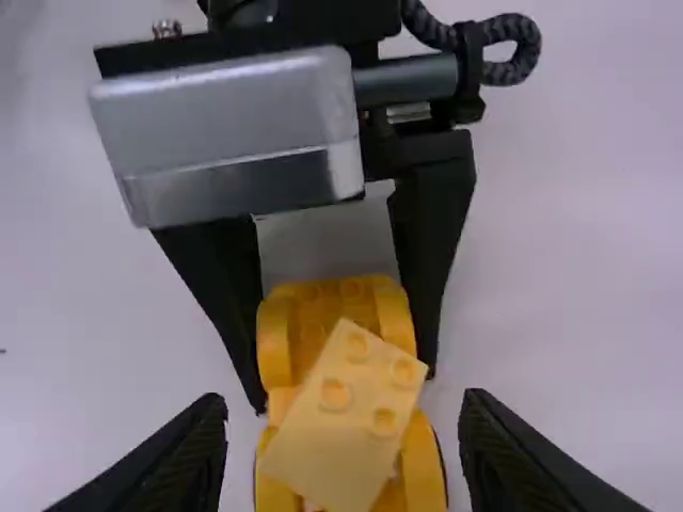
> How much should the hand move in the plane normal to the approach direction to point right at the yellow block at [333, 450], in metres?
0.003 metres to the left / 0.025 metres down
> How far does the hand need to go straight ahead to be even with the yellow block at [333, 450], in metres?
0.011 metres
